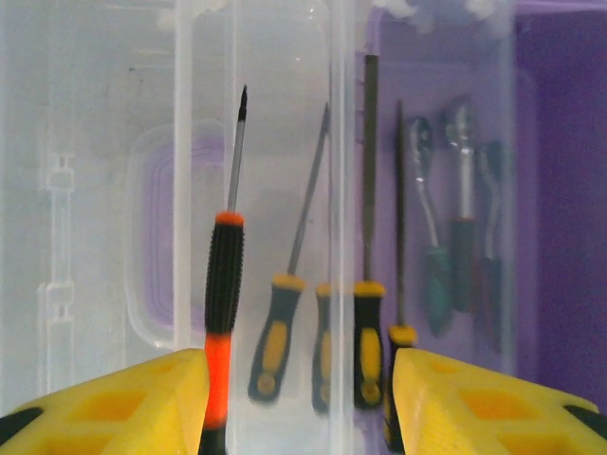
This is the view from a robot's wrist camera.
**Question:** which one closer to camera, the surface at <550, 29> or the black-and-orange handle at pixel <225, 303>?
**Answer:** The black-and-orange handle at pixel <225, 303>.

